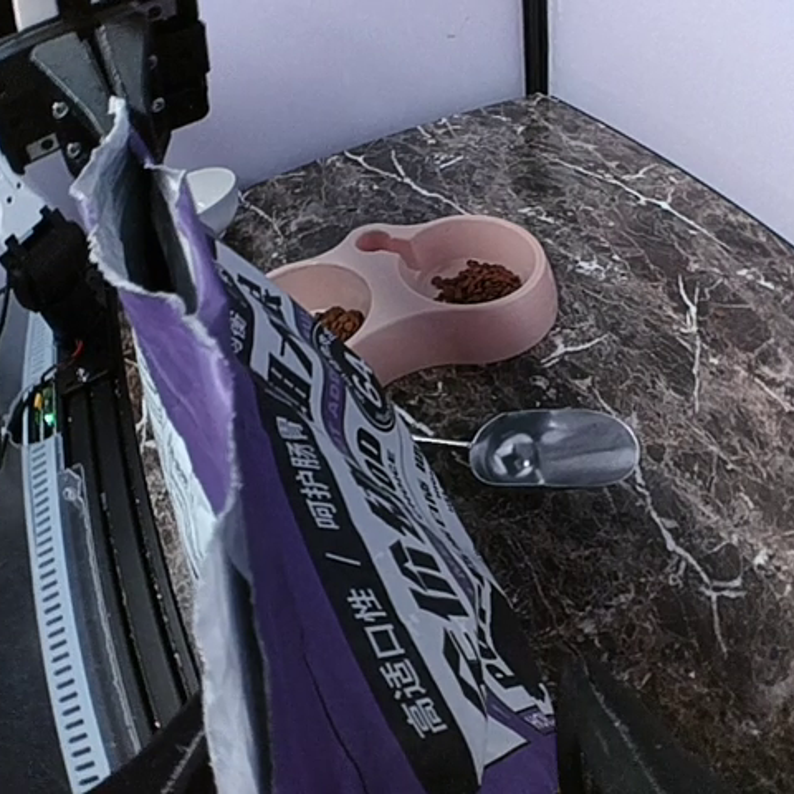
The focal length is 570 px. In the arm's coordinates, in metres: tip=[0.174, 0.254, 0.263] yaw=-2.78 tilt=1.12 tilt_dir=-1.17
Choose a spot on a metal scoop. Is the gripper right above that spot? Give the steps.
Metal scoop: at (566, 447)
Spot straight below the gripper: (454, 754)
Offset right in the picture ≈ 0.081 m
Offset up in the picture ≈ 0.181 m
Picture right, in the arm's axes = (cos(yaw), sin(yaw)) = (cos(-2.78), sin(-2.78)) = (-0.935, -0.354)
Picture up, in the arm's axes = (-sin(yaw), cos(yaw)) = (0.354, -0.935)
Move = offset right * picture right + offset up * picture up = 0.081 * (-0.935, -0.354) + 0.181 * (0.354, -0.935) = (-0.012, -0.198) m
Target = tip + move = (0.174, 0.254) + (-0.012, -0.198) = (0.162, 0.056) m
Distance to move = sqrt((-0.012)^2 + (-0.198)^2) = 0.198 m
Lined up (within 0.02 m)? 0.198 >= 0.02, so no
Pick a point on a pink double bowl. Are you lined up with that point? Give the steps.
Pink double bowl: at (379, 273)
Spot straight below the gripper: (454, 754)
Offset right in the picture ≈ -0.047 m
Offset up in the picture ≈ 0.371 m
Picture right, in the arm's axes = (cos(yaw), sin(yaw)) = (cos(-2.78), sin(-2.78)) = (-0.935, -0.354)
Picture up, in the arm's axes = (-sin(yaw), cos(yaw)) = (0.354, -0.935)
Move = offset right * picture right + offset up * picture up = -0.047 * (-0.935, -0.354) + 0.371 * (0.354, -0.935) = (0.175, -0.330) m
Target = tip + move = (0.174, 0.254) + (0.175, -0.330) = (0.349, -0.076) m
Distance to move = sqrt(0.175^2 + (-0.330)^2) = 0.374 m
Lined up (within 0.02 m)? 0.374 >= 0.02, so no
